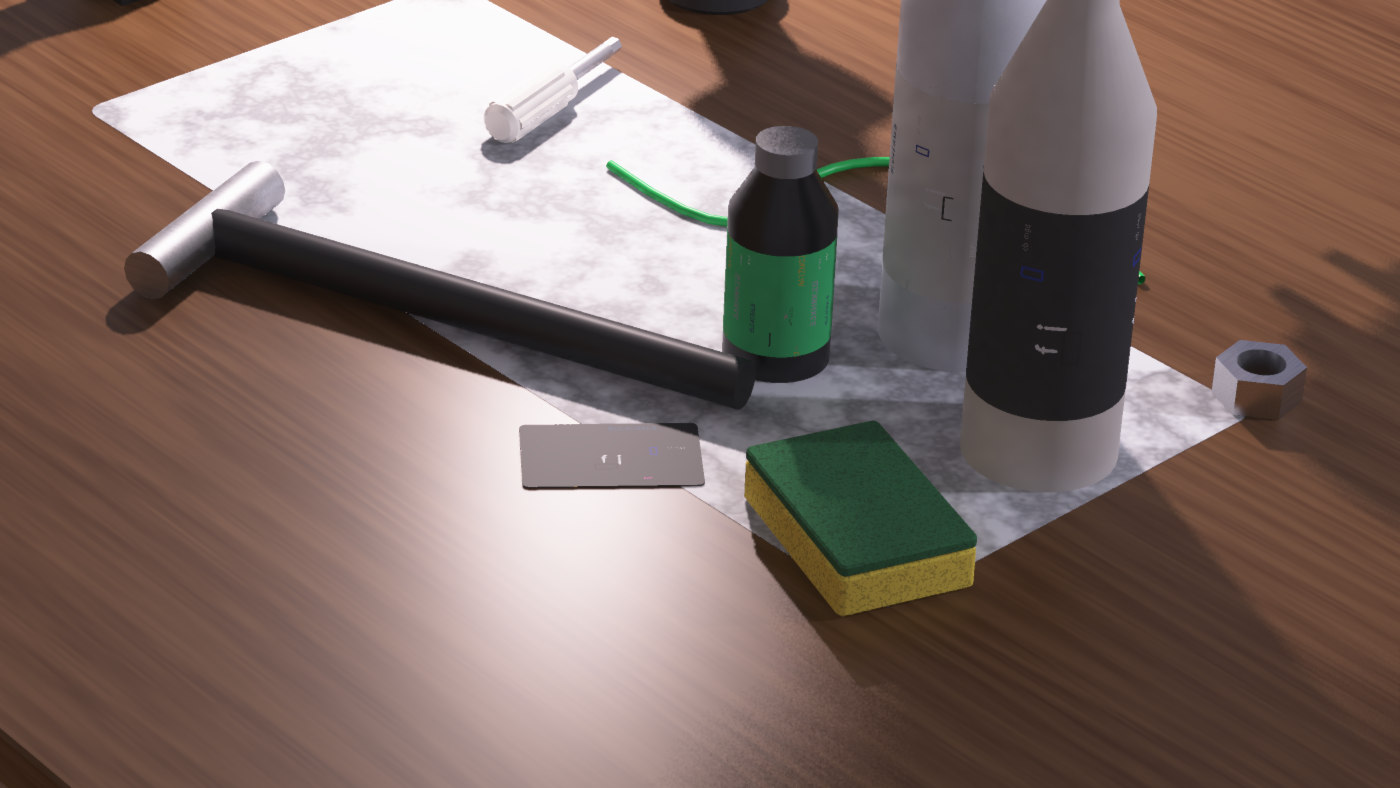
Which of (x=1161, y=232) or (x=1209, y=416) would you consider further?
(x=1161, y=232)

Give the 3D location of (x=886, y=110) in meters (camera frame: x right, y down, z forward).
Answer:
(0.105, -0.159, 2.022)

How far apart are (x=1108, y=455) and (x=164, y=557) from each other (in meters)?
0.445

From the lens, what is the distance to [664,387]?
1757 mm

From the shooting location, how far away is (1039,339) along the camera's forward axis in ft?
5.428

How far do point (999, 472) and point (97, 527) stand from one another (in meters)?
0.421

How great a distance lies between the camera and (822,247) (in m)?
1.741

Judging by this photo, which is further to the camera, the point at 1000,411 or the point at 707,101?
the point at 707,101

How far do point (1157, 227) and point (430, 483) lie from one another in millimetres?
456

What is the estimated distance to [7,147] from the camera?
6.400 ft

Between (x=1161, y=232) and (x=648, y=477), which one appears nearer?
(x=648, y=477)

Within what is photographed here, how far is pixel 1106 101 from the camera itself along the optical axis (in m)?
1.598

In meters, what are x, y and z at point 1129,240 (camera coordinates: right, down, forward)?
(0.196, -0.070, 1.640)

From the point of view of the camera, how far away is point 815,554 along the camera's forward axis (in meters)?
1.615

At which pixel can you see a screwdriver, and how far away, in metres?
(541,95), 1.979 metres

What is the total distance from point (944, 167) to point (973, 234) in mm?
39

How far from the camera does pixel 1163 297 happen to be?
6.091ft

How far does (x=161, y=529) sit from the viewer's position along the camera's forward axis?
1648 mm

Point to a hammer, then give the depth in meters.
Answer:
[421, 291], 1.796 meters
